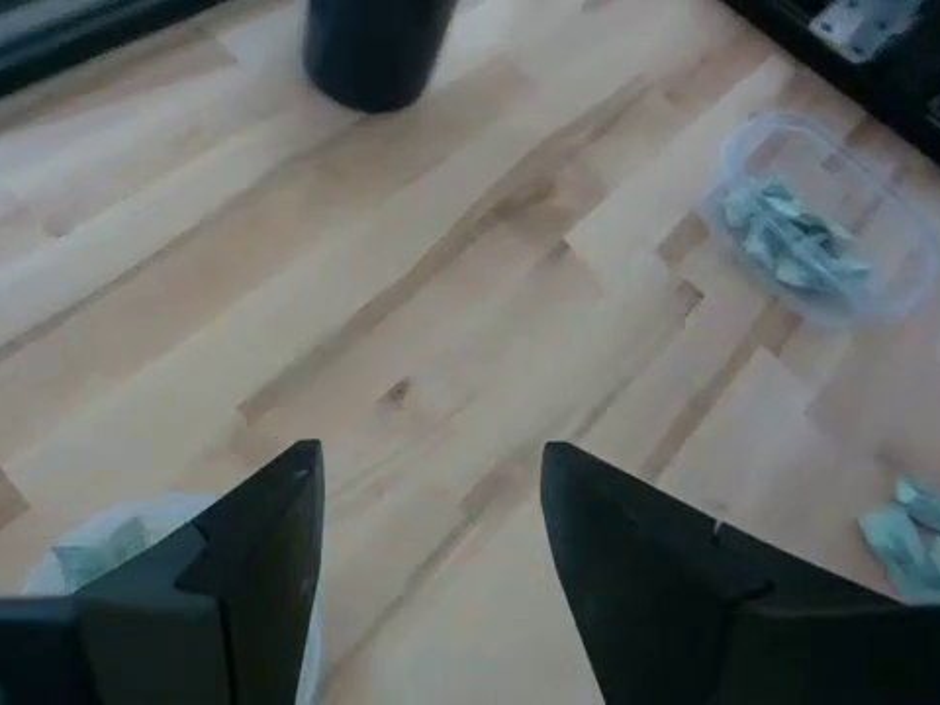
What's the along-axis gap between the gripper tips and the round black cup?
Approximately 30.3 centimeters
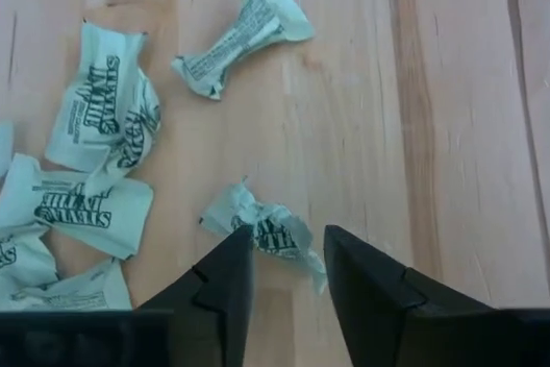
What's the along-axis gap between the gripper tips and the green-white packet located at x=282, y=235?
Approximately 1.0 centimeters
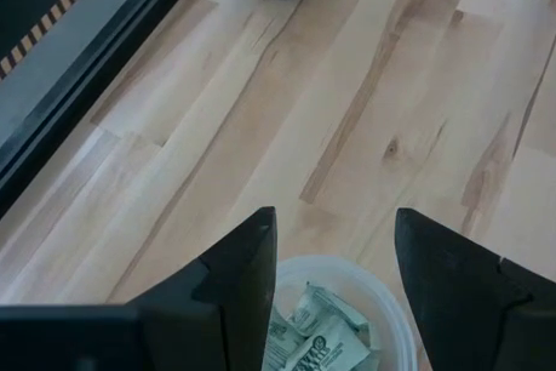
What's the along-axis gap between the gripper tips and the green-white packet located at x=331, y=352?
Approximately 7.5 centimeters
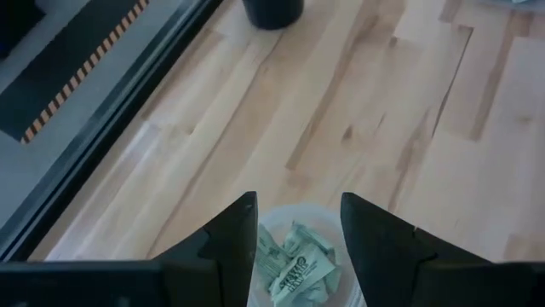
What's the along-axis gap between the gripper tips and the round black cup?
Approximately 32.3 centimeters
